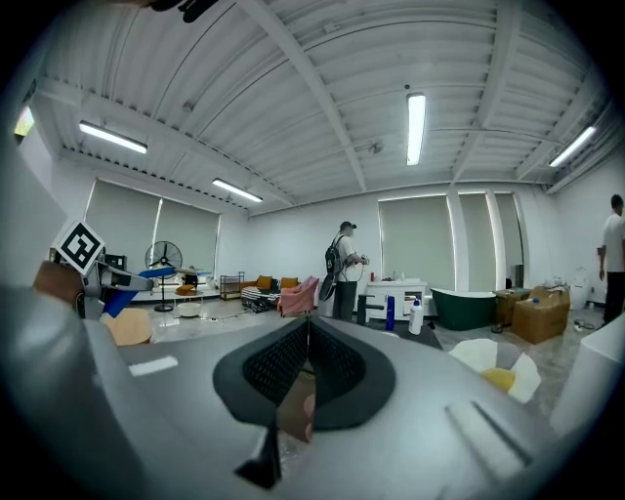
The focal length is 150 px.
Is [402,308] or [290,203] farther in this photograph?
[290,203]

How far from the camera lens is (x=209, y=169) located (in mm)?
2198

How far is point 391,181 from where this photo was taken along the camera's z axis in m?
2.507

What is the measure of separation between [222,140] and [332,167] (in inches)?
69.39

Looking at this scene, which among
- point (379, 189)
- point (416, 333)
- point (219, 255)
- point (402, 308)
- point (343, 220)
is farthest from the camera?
point (219, 255)

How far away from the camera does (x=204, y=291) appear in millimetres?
3136

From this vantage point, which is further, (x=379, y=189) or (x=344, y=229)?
(x=379, y=189)

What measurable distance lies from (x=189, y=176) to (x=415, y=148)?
12.412 feet

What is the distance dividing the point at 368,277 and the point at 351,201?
1.654 meters

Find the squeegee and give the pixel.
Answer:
[146,273]

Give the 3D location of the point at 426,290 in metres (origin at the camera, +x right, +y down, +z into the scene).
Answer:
(2.161, 0.827, 2.287)

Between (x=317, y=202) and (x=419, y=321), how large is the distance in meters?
3.249

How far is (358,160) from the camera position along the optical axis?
2.120 metres

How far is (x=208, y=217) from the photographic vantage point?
3.409 m

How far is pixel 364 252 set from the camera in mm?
2848

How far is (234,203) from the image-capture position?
378.8 centimetres

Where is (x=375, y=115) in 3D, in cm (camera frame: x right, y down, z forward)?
(73.9, -148.9, 127.3)

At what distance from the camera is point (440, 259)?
2.231 meters
